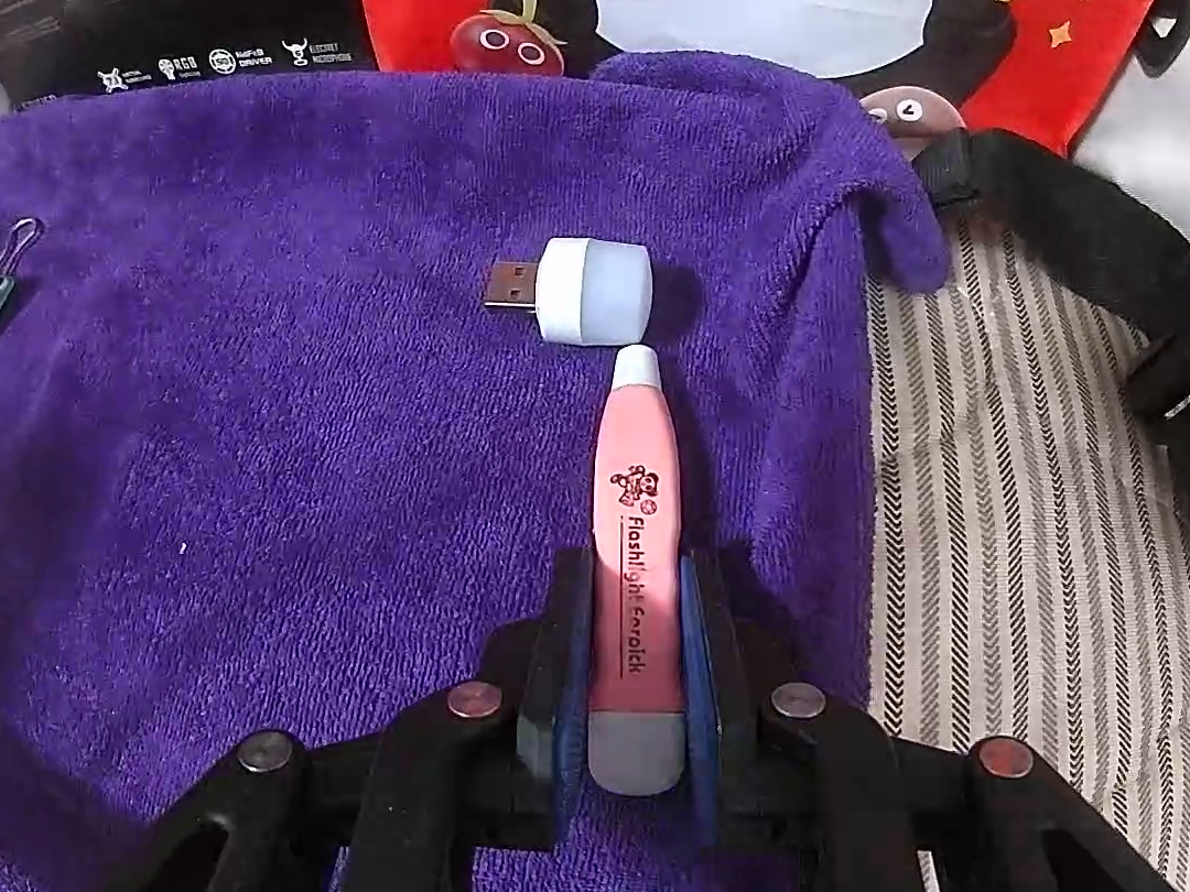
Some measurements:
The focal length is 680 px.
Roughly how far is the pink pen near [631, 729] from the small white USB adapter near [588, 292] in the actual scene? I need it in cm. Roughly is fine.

8 centimetres

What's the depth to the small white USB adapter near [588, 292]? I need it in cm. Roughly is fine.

14 centimetres

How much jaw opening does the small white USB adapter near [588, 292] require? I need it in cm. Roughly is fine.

2 centimetres

